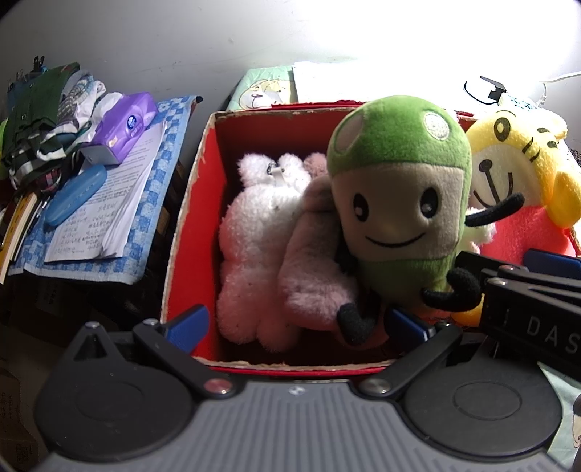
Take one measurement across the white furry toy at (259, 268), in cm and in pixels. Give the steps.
Actual size ≈ 14.0 cm
Edge pixels: (255, 338), (268, 157)
Size in pixels = √((268 − 255)² + (338 − 157)²) = 181 px
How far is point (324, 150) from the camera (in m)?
0.22
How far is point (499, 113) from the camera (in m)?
0.15
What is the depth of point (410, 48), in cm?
44.0
